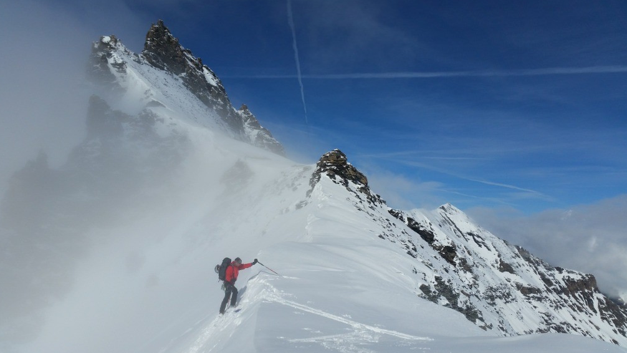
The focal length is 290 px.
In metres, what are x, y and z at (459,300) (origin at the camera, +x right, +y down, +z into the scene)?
(11.06, 9.44, 21.92)

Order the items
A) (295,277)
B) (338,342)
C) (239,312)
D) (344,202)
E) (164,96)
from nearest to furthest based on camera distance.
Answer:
(338,342), (239,312), (295,277), (344,202), (164,96)

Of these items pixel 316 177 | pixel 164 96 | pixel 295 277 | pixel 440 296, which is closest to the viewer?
pixel 295 277

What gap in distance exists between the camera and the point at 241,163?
47.9m

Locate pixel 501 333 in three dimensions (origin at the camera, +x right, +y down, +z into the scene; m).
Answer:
(20.83, 17.37, 31.96)

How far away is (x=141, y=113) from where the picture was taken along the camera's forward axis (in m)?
52.6

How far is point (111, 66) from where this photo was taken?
200 feet

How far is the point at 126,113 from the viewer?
5266 cm

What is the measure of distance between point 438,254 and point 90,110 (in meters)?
61.7

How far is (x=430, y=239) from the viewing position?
3929cm

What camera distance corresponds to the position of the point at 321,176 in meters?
31.3

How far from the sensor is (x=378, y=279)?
1405 centimetres

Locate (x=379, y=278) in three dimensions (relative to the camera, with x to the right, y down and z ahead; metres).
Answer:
(3.27, 5.06, 14.33)

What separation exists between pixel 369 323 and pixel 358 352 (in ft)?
7.21

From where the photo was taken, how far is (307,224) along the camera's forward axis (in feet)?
70.6

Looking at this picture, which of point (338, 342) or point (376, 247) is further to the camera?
point (376, 247)

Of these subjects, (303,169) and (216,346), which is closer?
(216,346)

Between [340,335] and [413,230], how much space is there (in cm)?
3237

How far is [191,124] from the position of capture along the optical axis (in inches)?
2238

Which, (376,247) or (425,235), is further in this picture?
(425,235)

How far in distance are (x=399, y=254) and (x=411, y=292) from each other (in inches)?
151

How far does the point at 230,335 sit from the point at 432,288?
44.3ft

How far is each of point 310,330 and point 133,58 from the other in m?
84.9
